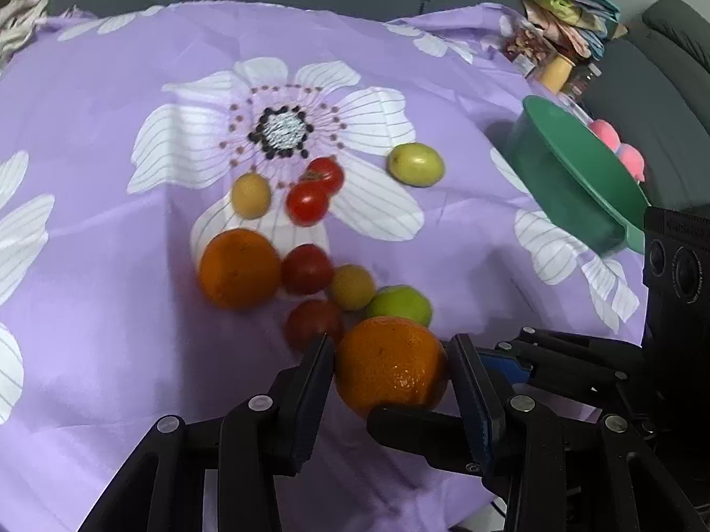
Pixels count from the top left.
[INFO] yellow-green fruit (x, y): (416,164)
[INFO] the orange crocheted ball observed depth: Not visible
[INFO] orange in frame: Yes
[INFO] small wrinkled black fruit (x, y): Not in this picture
